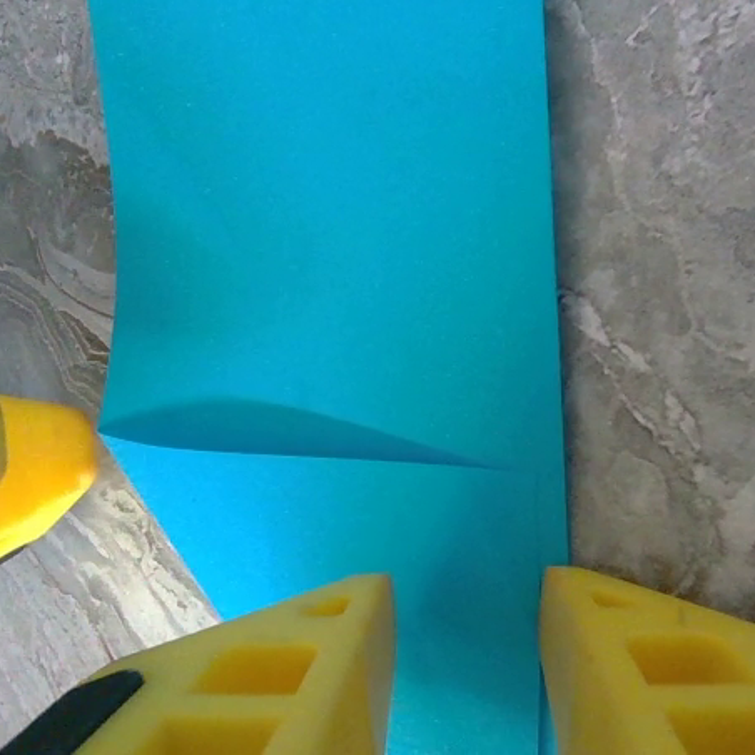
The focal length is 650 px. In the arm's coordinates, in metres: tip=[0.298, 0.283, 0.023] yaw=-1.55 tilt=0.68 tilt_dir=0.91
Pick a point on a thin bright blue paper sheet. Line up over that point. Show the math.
Thin bright blue paper sheet: at (333, 403)
Going straight down, the gripper lands at: (495, 587)
Gap right in the picture ≈ -0.029 m
Gap up in the picture ≈ 0.028 m
Picture right, in the arm's axes = (cos(yaw), sin(yaw)) = (cos(-1.55), sin(-1.55)) = (0.021, -1.000)
Picture up, in the arm's axes = (-sin(yaw), cos(yaw)) = (1.000, 0.021)
Move = gap right * picture right + gap up * picture up = -0.029 * (0.021, -1.000) + 0.028 * (1.000, 0.021) = (0.027, 0.030) m
New position = tip + move = (0.298, 0.283) + (0.027, 0.030) = (0.325, 0.313) m
Distance to move = sqrt(0.027^2 + 0.030^2) = 0.040 m
Lined up before moving (within 0.02 m)? 0.040 >= 0.02, so no
